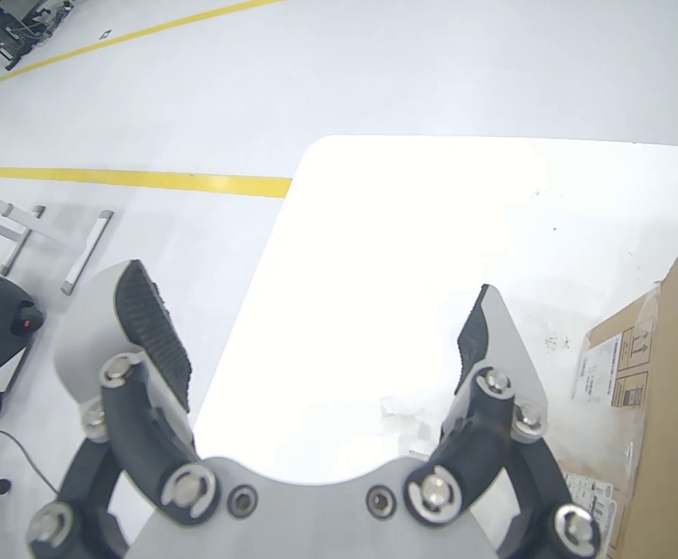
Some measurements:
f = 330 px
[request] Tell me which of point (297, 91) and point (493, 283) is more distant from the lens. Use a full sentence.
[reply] Between point (297, 91) and point (493, 283), the more distant from the lens is point (297, 91).
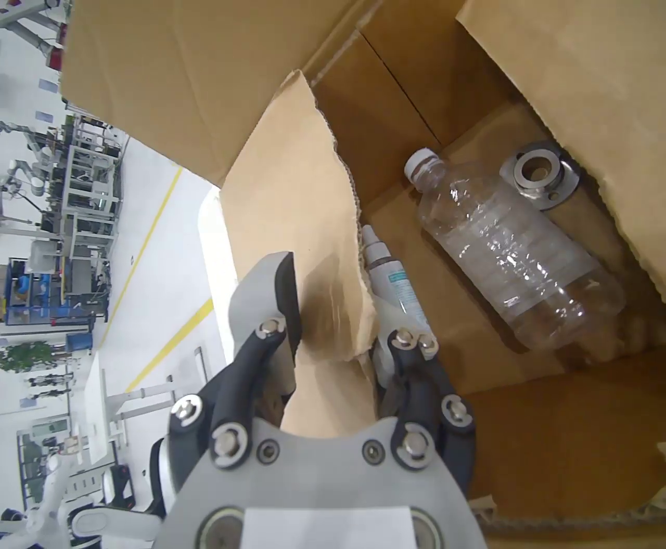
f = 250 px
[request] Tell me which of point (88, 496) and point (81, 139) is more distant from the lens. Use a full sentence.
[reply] Between point (88, 496) and point (81, 139), the more distant from the lens is point (81, 139).
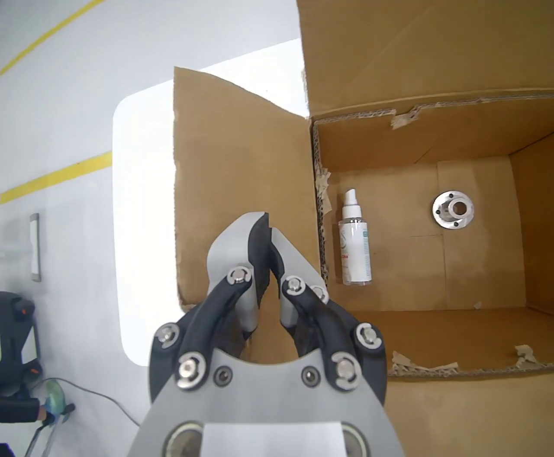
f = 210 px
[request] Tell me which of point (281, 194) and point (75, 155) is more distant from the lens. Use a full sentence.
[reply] Between point (281, 194) and point (75, 155), the more distant from the lens is point (75, 155).
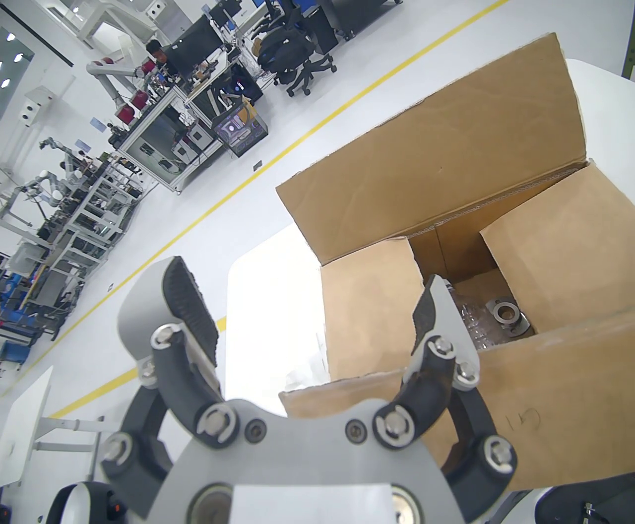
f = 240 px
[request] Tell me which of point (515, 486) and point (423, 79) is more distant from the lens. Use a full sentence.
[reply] Between point (515, 486) and point (423, 79), the more distant from the lens is point (423, 79).
